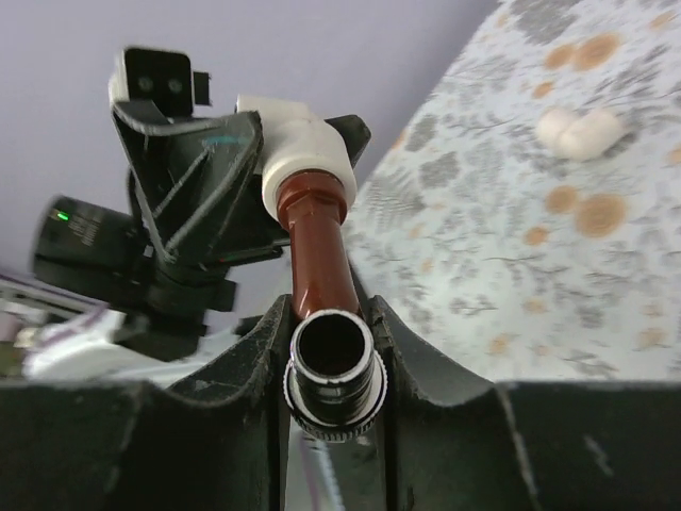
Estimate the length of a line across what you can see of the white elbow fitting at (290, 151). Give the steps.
Physical size ~ 3.3 cm
Endpoints: (262, 160), (341, 137)
Size in pixels = sqrt((341 - 262)**2 + (160 - 137)**2) = 82 px
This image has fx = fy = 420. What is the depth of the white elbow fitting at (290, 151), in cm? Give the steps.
Depth = focal length * physical size / size in pixels = 420 * 3.3 / 82 = 16.9 cm
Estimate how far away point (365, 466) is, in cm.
43.4
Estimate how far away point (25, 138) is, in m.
0.55
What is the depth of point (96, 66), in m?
0.53
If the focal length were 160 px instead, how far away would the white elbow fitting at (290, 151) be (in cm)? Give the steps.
Depth = focal length * physical size / size in pixels = 160 * 3.3 / 82 = 6.4 cm
